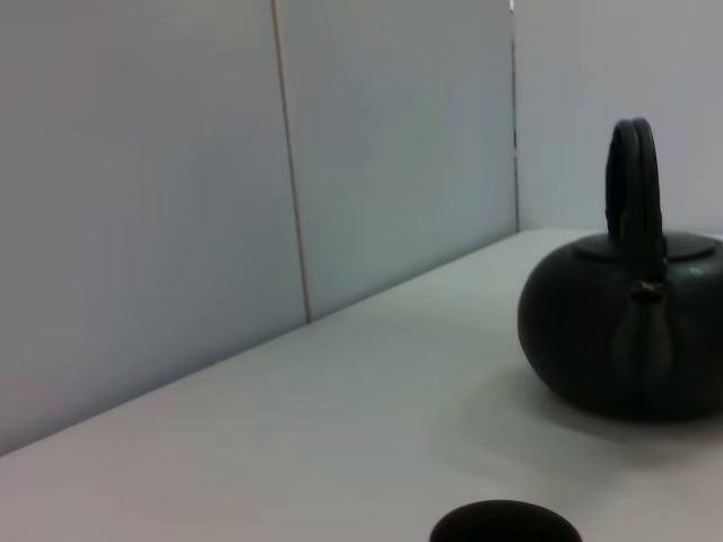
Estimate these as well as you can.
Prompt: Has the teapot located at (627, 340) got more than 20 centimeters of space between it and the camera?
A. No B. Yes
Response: B.

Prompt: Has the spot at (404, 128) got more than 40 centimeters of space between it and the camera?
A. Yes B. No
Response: A.

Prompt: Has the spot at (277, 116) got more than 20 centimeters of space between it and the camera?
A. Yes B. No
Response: A.

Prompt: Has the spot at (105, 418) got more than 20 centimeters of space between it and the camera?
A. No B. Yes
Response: B.

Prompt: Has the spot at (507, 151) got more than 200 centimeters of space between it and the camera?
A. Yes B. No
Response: B.

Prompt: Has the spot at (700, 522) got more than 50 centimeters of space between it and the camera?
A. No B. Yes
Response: A.

